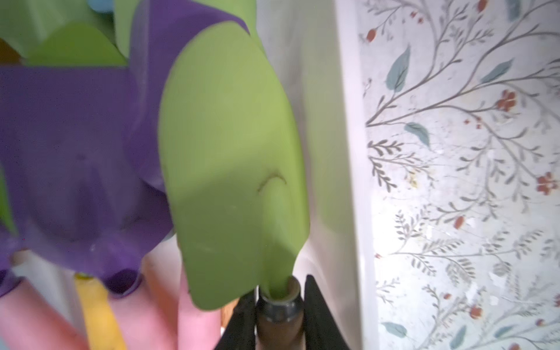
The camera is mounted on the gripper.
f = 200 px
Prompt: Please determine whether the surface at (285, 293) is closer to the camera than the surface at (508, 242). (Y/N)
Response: Y

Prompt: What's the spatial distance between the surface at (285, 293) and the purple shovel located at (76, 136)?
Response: 11 cm

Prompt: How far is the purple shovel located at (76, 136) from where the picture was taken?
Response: 8 cm

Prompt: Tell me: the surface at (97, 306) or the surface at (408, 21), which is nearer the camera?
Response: the surface at (97, 306)

